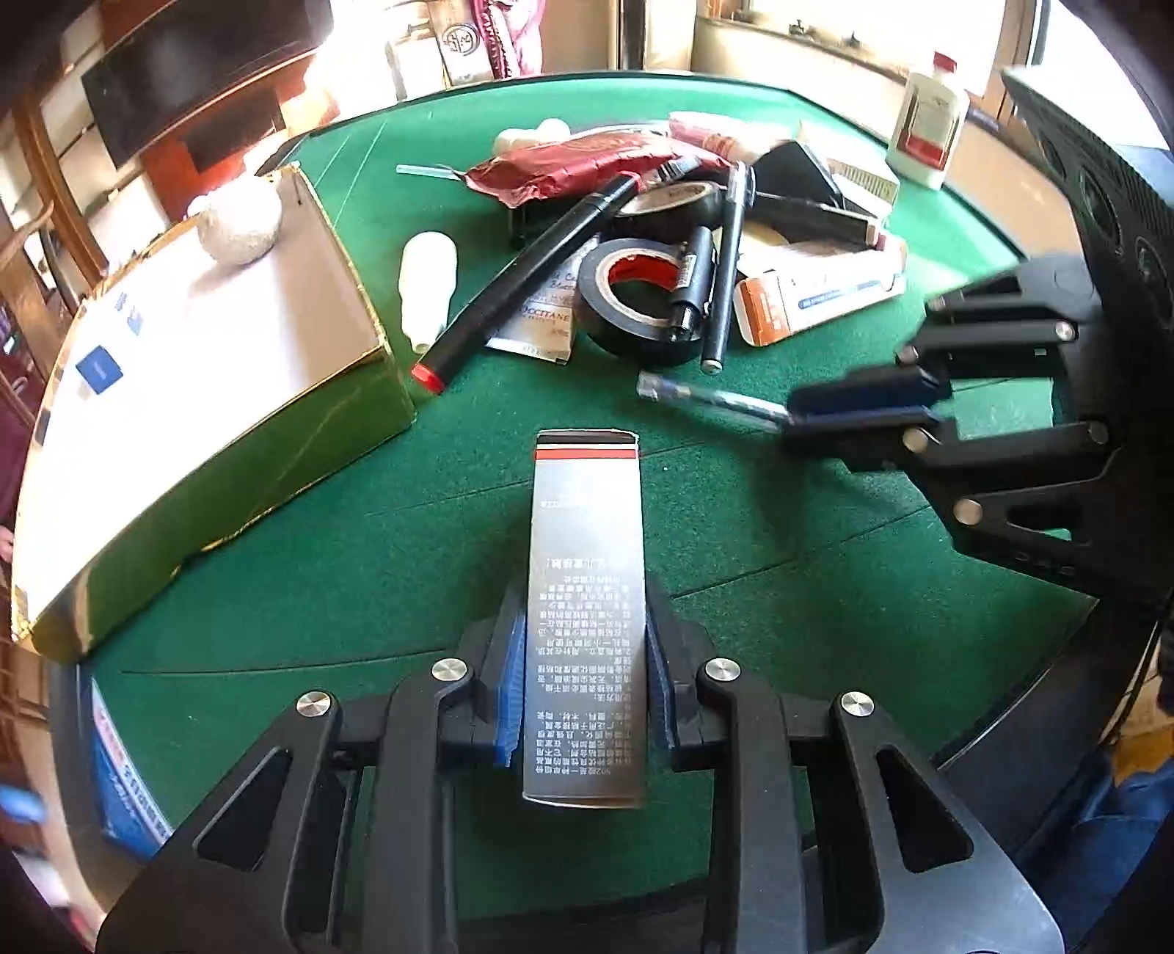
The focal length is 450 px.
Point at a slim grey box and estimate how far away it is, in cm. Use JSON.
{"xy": [588, 585], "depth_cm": 9.4}
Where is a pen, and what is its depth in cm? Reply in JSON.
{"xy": [705, 397], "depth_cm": 16.0}
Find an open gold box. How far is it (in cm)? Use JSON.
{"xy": [332, 411], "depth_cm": 13.1}
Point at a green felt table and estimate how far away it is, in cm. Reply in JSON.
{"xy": [440, 515], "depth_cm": 15.1}
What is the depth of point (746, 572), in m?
0.139
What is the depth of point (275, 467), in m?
0.134
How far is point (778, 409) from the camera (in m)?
0.153
